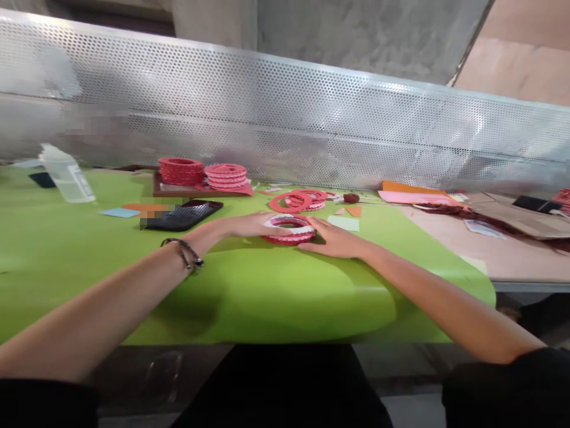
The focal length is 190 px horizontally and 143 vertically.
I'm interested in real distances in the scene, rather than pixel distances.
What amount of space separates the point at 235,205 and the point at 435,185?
908mm

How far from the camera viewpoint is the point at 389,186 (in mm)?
761

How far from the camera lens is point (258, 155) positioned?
3.730ft

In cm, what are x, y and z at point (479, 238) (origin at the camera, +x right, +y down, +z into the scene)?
(48.6, 8.0, 39.8)

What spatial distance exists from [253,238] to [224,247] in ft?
0.176

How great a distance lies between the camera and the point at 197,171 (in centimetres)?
63.5

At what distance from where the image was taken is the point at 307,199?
0.513 metres

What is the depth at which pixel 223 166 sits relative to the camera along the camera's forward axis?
2.091 ft

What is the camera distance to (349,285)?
24.9 centimetres

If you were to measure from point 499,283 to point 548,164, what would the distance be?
3.651 feet

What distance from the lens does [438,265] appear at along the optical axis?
0.292m

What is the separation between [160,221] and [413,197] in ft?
2.548

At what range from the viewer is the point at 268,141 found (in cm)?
105.5

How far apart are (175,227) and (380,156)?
0.894m

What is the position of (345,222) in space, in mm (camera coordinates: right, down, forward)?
(151, 29, 446)

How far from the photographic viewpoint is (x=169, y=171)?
0.612 m

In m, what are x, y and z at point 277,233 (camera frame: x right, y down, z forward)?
(-0.011, 0.041, 0.314)
